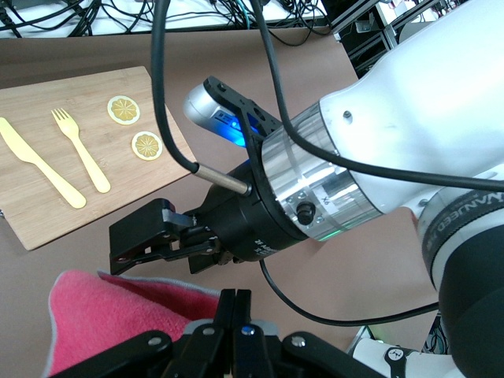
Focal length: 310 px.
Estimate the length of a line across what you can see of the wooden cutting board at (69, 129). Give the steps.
Physical size ~ 24.9 cm
Edge pixels: (50, 81), (104, 215)
Size in pixels = sqrt((104 - 50)**2 + (215 - 81)**2) = 144 px
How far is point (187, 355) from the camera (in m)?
0.098
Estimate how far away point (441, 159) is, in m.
0.195
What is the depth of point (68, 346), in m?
0.229
